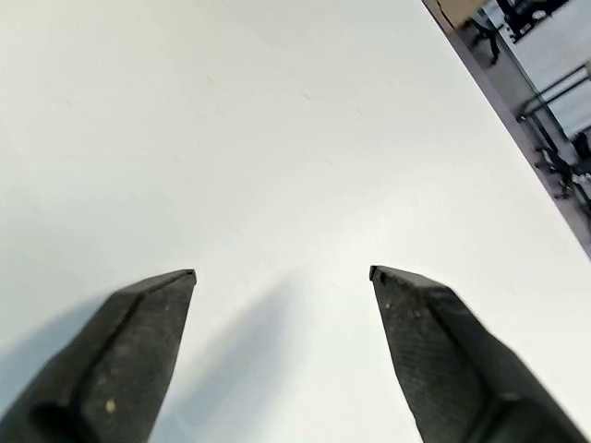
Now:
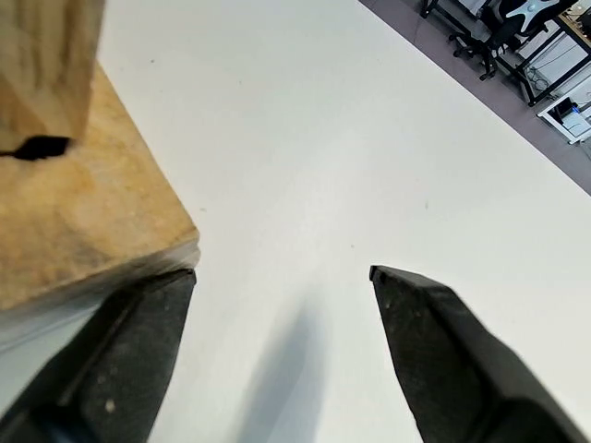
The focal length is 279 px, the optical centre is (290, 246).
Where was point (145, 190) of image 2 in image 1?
moved
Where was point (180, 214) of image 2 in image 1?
moved
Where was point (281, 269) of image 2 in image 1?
hidden
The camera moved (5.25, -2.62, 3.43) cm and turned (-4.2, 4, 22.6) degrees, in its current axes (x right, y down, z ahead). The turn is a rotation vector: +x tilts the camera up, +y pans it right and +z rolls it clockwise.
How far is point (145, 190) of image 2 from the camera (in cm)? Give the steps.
In image 1: it moved, so can't triangulate
Depth by eye ≈ 7.6 cm
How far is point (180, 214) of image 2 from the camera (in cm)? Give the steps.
In image 1: it moved, so can't triangulate
Depth by eye ≈ 7.7 cm
